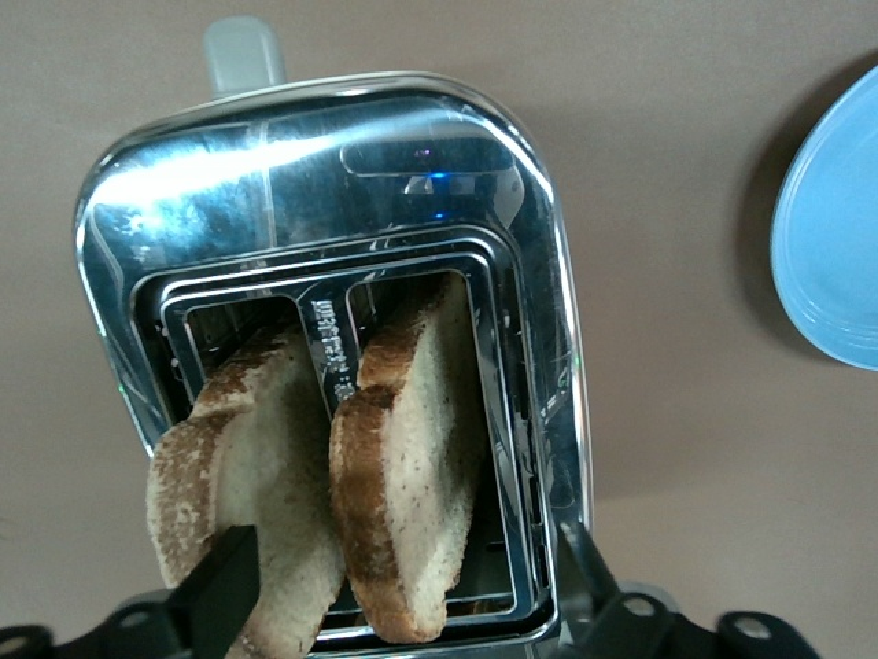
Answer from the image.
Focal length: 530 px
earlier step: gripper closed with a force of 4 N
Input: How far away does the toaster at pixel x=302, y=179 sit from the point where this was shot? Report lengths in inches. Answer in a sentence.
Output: It's about 5.7 inches away.
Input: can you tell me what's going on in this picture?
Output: two slices of bread are sticking out of a shiny metal toaster, with dark gripper fingers at the bottom and part of a round dish off to the right.
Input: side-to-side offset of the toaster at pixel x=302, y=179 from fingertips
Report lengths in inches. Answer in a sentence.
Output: My estimate is 1.1 inches to the left.
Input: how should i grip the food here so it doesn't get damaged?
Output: gently, without squashing it
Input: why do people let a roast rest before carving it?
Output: so it keeps more of its juices
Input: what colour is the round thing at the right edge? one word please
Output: blue
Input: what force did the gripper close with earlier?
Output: 4 N
